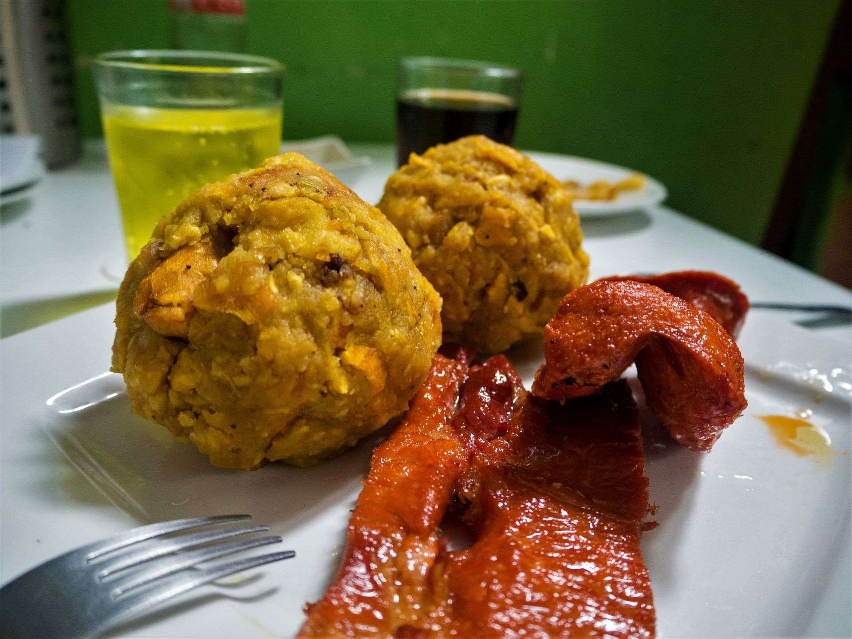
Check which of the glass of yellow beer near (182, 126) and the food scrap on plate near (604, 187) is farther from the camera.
The food scrap on plate.
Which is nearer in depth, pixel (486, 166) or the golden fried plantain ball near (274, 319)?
The golden fried plantain ball near (274, 319).
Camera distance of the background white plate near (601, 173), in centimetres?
52.8cm.
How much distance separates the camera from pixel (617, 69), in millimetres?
608mm.
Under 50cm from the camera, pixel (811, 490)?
Yes.
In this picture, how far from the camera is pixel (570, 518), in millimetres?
245mm.
